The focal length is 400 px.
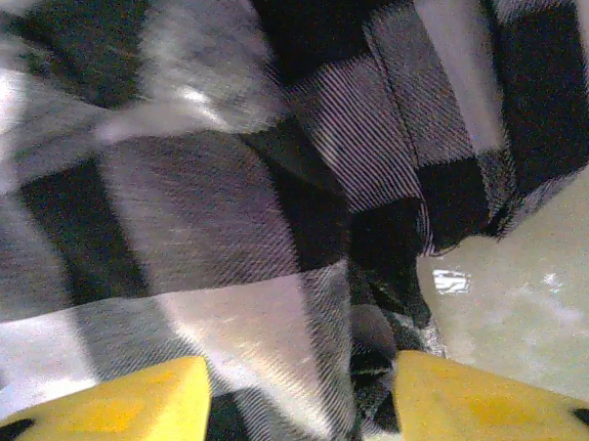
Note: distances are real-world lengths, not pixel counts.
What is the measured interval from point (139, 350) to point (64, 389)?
0.034 m

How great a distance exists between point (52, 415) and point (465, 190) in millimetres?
95

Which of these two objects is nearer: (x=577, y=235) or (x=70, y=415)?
(x=70, y=415)

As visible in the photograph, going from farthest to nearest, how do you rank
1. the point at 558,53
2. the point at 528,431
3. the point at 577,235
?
the point at 577,235
the point at 558,53
the point at 528,431

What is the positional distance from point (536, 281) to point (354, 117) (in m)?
0.077

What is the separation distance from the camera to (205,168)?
0.093 m

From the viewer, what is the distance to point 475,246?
120mm

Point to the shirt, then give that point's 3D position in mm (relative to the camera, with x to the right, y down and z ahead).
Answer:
(221, 206), at (-17, -3, 92)

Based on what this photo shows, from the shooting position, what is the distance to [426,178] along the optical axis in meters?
0.096

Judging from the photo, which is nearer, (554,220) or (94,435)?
(94,435)

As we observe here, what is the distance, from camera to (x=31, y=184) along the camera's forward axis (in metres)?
0.106

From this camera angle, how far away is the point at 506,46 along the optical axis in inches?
3.42

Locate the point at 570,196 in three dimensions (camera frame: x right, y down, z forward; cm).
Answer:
(7.6, -0.6, 10.8)

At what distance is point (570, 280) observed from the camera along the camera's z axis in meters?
0.116

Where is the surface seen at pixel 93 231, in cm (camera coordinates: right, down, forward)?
(-5.1, 0.3, 10.1)

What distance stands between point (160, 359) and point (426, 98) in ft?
0.311

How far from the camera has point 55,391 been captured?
0.122 meters

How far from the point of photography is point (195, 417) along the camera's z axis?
0.271ft
